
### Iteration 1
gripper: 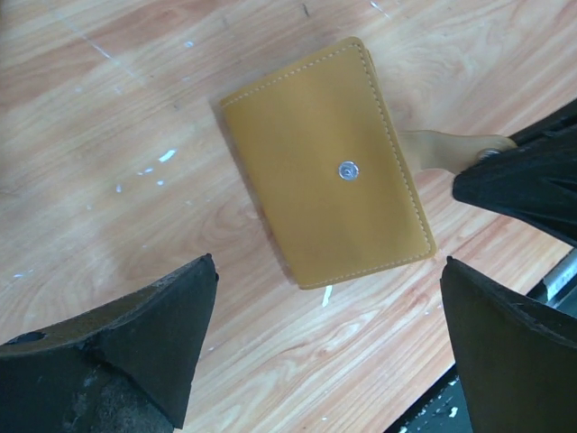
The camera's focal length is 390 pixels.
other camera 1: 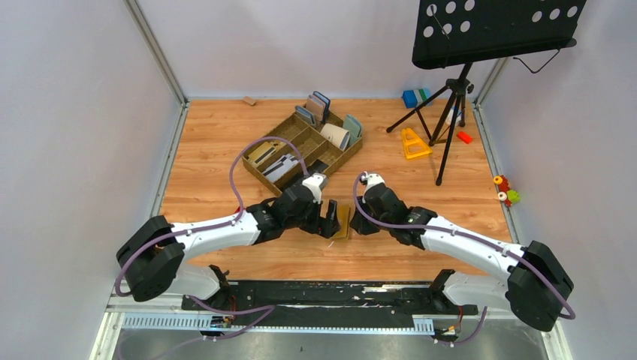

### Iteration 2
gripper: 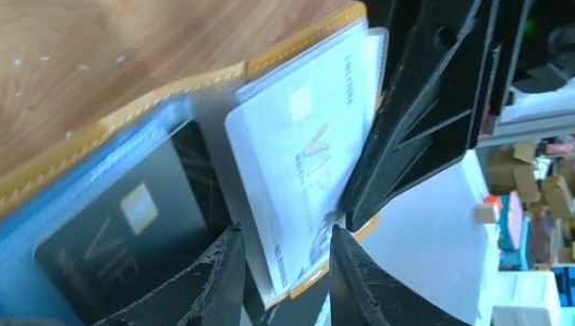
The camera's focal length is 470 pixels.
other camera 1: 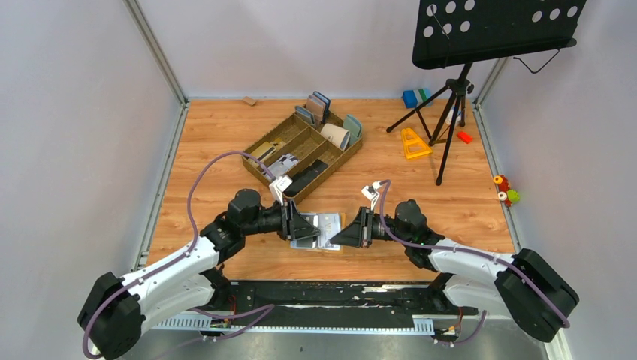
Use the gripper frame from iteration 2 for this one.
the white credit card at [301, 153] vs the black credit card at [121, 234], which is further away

The white credit card

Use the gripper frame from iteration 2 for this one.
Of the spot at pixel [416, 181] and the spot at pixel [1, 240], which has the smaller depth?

The spot at pixel [1, 240]

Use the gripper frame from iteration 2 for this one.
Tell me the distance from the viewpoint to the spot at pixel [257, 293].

16.8 centimeters

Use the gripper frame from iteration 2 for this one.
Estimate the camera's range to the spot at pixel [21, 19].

24.0 centimeters

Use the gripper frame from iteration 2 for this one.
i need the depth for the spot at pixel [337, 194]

18.0 centimeters

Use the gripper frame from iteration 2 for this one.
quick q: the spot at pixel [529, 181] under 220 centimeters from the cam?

No

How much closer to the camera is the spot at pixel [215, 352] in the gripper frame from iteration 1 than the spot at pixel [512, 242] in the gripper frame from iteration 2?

329.5 centimeters

